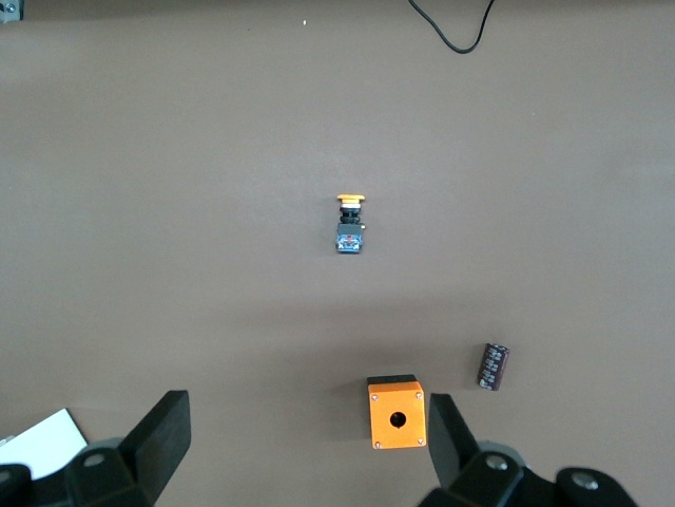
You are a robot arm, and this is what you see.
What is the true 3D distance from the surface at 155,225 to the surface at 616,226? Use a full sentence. The vector from the surface at 155,225 to the surface at 616,226 has a length of 67.2 centimeters.
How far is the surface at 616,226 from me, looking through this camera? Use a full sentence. The distance from the camera to the surface at 616,226 is 59.0 centimeters.
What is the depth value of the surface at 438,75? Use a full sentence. The estimated depth of the surface at 438,75 from the camera is 58.0 centimeters.
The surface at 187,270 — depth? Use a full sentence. Seen from the camera, the surface at 187,270 lies at a depth of 59.6 centimeters.
